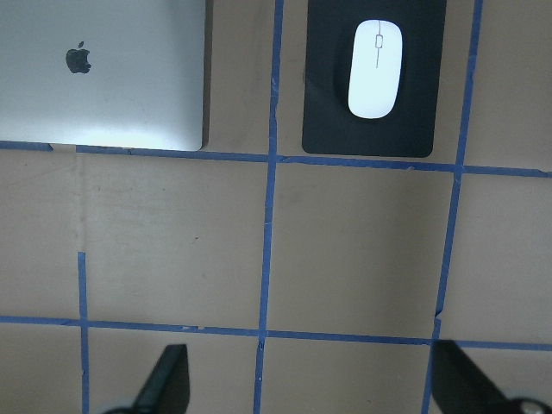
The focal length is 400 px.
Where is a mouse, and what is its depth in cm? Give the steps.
Location: (376, 62)
Edges: (370, 118), (381, 20)
Size in pixels = √((381 − 370)² + (118 − 20)²) = 99 px
Physical size ≈ 11.2 cm
Distance = focal length × physical size / size in pixels = 400 × 11.2 / 99 = 45.3 cm
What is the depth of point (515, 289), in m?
0.541
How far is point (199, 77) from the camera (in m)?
0.490
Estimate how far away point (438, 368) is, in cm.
13.9
